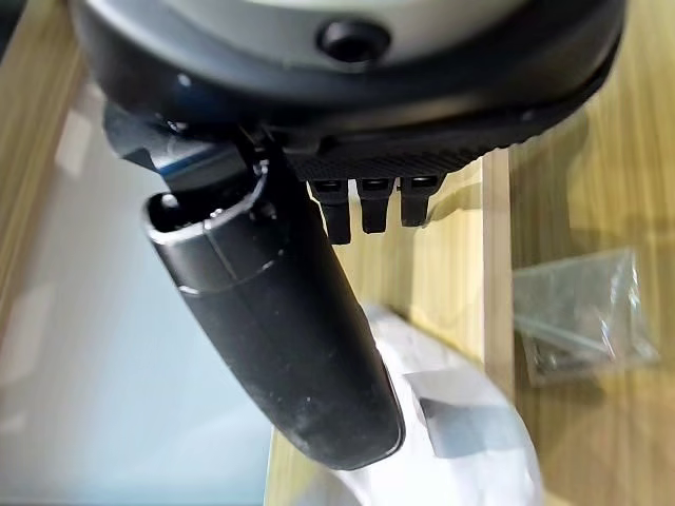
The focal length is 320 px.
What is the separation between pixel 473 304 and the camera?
0.454 ft

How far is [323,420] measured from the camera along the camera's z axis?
0.260 feet

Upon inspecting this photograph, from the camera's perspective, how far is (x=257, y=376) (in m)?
0.069

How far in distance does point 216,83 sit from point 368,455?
0.096 m

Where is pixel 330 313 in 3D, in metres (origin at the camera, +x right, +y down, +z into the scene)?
(-0.001, 0.011, 0.066)

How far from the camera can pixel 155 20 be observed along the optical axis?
38 mm

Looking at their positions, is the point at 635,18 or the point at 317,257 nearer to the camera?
the point at 317,257

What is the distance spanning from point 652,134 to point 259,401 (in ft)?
1.196

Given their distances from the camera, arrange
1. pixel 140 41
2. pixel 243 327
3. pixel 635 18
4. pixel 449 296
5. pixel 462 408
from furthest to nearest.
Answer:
pixel 635 18 → pixel 449 296 → pixel 462 408 → pixel 243 327 → pixel 140 41

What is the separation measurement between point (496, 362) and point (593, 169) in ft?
0.932

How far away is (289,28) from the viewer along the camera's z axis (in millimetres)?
38

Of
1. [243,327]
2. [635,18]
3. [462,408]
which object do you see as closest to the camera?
[243,327]

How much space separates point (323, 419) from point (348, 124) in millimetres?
67

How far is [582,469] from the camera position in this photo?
0.875 ft

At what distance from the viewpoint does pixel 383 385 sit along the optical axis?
0.275 ft

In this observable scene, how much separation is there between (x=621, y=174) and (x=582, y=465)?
10.01 inches

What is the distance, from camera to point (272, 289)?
58mm

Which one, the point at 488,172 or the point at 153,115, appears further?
the point at 488,172

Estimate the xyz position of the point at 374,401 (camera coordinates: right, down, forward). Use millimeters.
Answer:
(10, 36, 82)

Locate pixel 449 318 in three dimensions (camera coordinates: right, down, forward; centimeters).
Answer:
(5.3, 2.7, 14.9)

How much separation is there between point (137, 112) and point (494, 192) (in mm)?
143

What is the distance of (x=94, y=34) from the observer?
0.042 m

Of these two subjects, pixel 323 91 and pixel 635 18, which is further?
pixel 635 18
